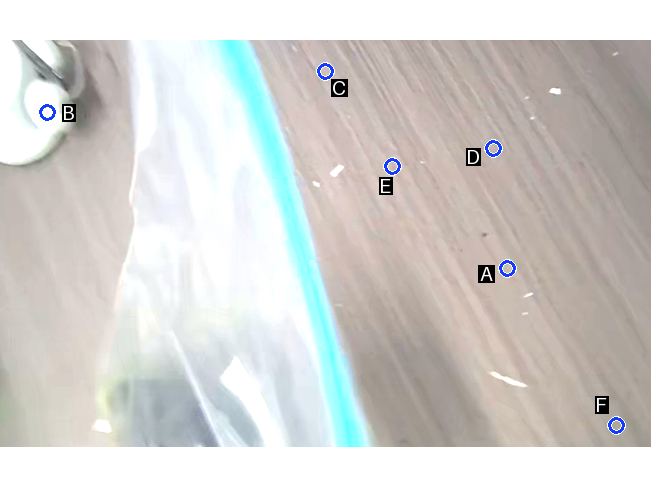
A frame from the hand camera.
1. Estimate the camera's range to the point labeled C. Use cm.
38.3cm
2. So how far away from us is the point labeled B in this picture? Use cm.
38.9cm
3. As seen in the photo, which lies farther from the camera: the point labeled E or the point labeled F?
the point labeled E
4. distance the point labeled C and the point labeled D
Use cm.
13.8cm
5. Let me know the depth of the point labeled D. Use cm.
34.1cm
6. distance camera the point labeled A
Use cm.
31.5cm
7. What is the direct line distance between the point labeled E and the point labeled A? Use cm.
10.8cm
